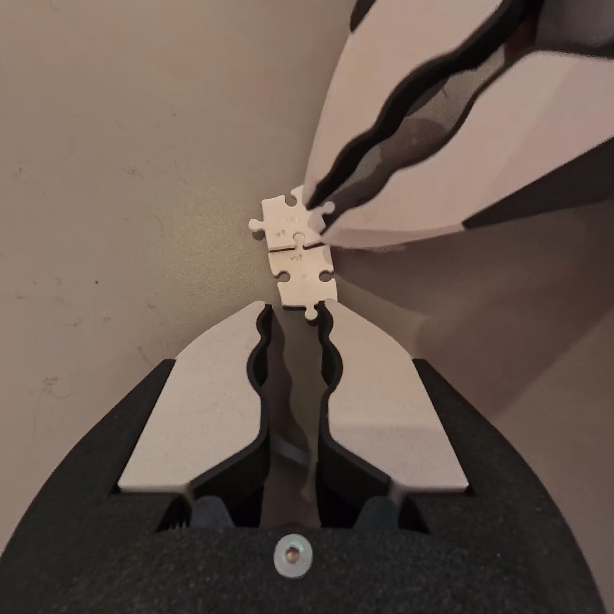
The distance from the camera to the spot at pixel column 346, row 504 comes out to 5.4 inches.
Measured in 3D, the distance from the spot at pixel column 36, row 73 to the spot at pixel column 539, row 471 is 11.5 inches.
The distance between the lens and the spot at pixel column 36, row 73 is 6.1 inches.
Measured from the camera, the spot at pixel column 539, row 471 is 5.7 inches away.
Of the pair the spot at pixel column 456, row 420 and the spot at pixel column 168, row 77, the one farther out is the spot at pixel column 168, row 77.
